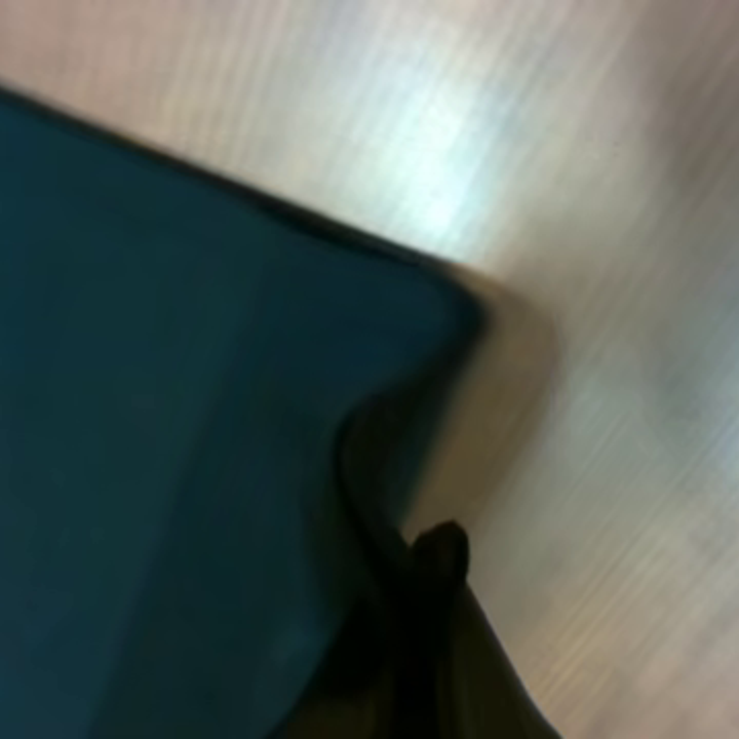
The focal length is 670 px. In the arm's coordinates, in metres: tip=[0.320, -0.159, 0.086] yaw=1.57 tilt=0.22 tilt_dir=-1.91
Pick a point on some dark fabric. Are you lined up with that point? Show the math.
Dark fabric: pixel (83, 345)
Where the gripper would land: (487, 378)
Offset right in the image ≈ -0.120 m
Offset up in the image ≈ 0.003 m
Image right, in the arm's axes = (cos(yaw), sin(yaw)) = (cos(1.57), sin(1.57)) = (0.001, 1.000)
Image up, in the arm's axes = (-sin(yaw), cos(yaw)) = (-1.000, 0.001)
Move = offset right · image right + offset up · image up = -0.120 · (0.001, 1.000) + 0.003 · (-1.000, 0.001) = (-0.003, -0.120) m
Goal = tip + move = (0.320, -0.159) + (-0.003, -0.120) = (0.317, -0.279) m
Distance to move = √((-0.003)² + (-0.120)²) = 0.120 m
Lined up (within 0.02 m)? 0.120 ≥ 0.02, so no
